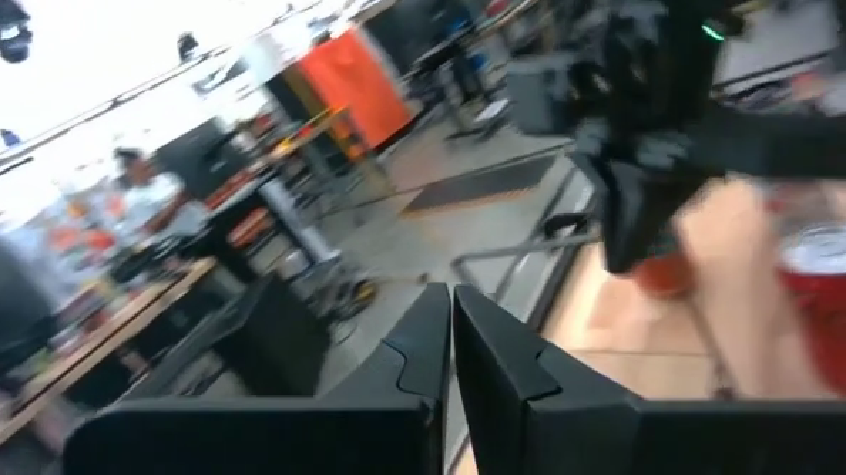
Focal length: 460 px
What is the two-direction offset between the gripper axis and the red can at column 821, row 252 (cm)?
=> right 26.4 cm, then down 6.7 cm
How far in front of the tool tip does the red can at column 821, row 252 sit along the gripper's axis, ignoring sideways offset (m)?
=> about 0.184 m
